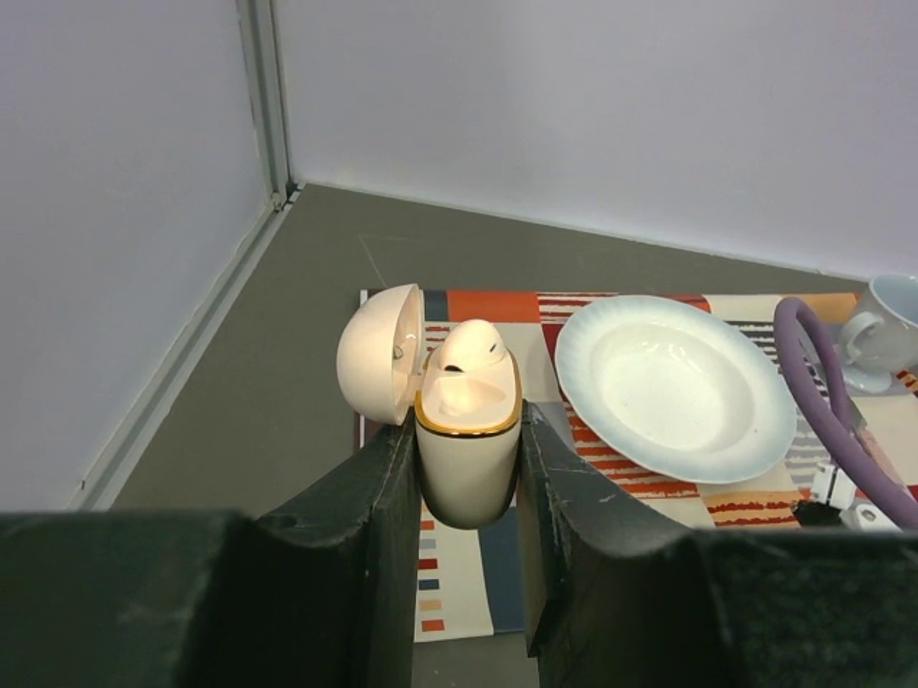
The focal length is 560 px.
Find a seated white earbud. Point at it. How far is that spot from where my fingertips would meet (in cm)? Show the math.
Where the fingertips would meet: at (469, 417), depth ≈ 14.9 cm
Seated white earbud: at (474, 347), depth ≈ 13.6 cm
Forward = object depth - fingertip depth = 13.6 - 14.9 = -1.3 cm
Right of the fingertips ≈ 0.1 cm
Down from the fingertips ≈ -1.8 cm
Straight-line distance = √(forward² + right² + down²) = √((-1.3)² + 0.1² + (-1.8)²) = 2.2 cm
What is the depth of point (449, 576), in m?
0.379
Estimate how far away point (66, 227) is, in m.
0.377
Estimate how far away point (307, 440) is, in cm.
43.9
